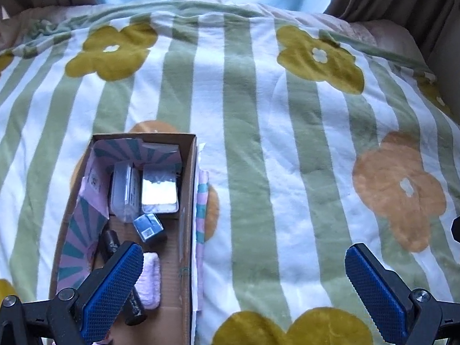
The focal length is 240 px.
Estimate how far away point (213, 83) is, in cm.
47.7
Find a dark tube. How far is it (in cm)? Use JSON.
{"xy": [136, 307], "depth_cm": 25.4}
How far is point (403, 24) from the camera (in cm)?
56.0
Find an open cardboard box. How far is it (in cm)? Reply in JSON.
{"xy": [187, 249], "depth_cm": 25.8}
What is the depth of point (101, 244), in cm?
30.7
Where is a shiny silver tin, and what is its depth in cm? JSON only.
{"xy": [160, 191], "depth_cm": 34.9}
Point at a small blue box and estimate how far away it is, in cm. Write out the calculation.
Location: (148, 228)
Opposite edges: (142, 214), (156, 242)
Span in the image = √((156 - 142)² + (242 - 214)²) = 31 px
Actual span ≈ 4.5 cm
Depth = focal length · actual span / span in the image = 240 · 4.5 / 31 = 34.8 cm
